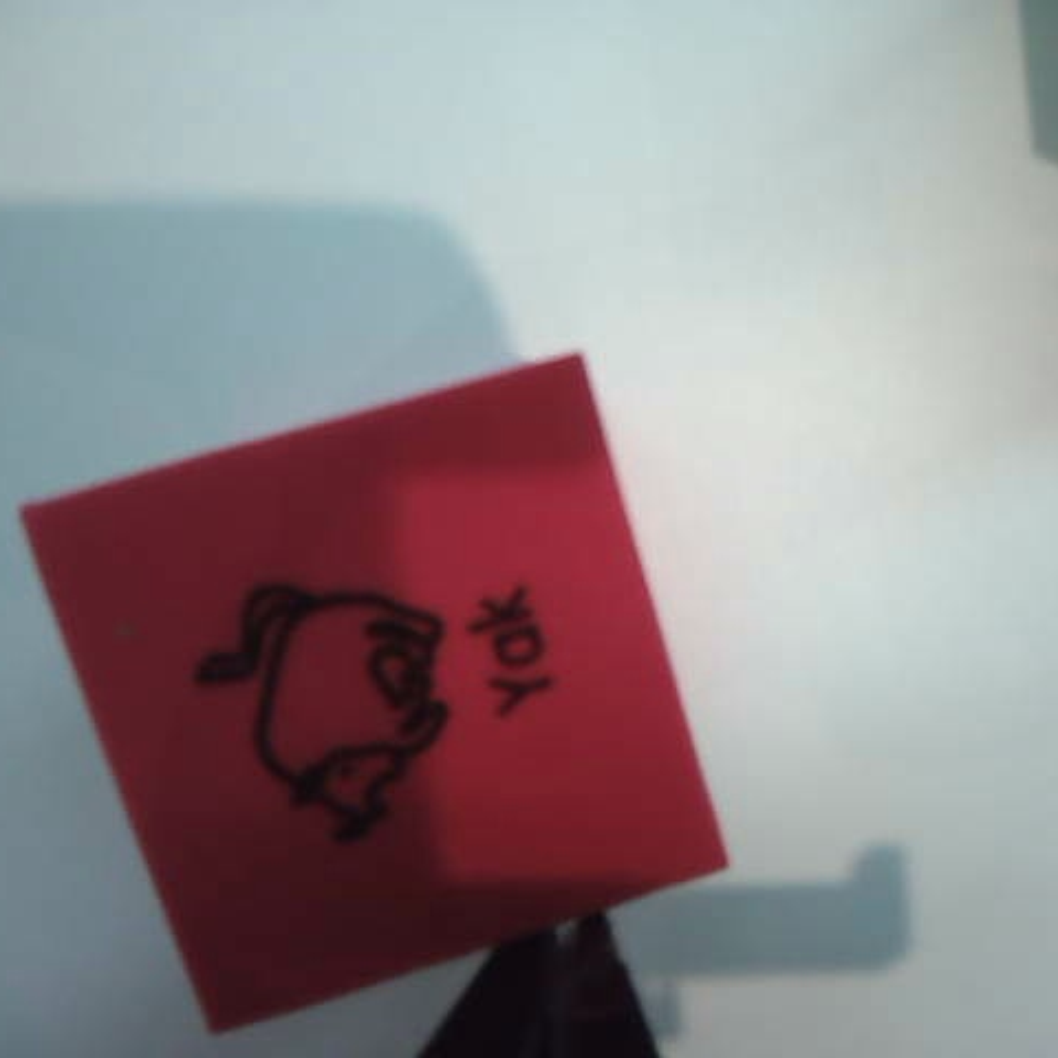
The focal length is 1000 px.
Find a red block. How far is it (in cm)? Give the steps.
Location: (364, 638)
Edges: (115, 770), (653, 614)
Span in the image = √((653 - 115)² + (770 - 614)²) = 560 px
Physical span ≈ 4.7 cm
Depth = focal length × physical span / span in the image = 1000 × 4.7 / 560 = 8.4 cm
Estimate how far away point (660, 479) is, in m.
0.139
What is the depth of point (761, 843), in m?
0.148
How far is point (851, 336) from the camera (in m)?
0.139
